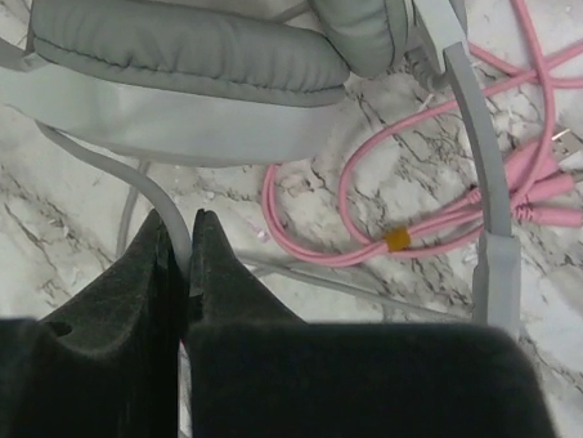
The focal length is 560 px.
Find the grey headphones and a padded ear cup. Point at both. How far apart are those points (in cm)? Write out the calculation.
Grey headphones: pixel (180, 84), depth ≈ 16.4 cm
Padded ear cup: pixel (131, 41), depth ≈ 16.3 cm
Offset across the image ≈ 1.9 cm
Depth offset = 16.4 − 16.3 = 0.1 cm
Straight-line distance = √(offset across the image² + depth offset²) = √(1.9² + 0.1²) = 1.9 cm
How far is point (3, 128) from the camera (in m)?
0.312
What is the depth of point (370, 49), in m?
0.166
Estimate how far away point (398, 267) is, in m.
0.278
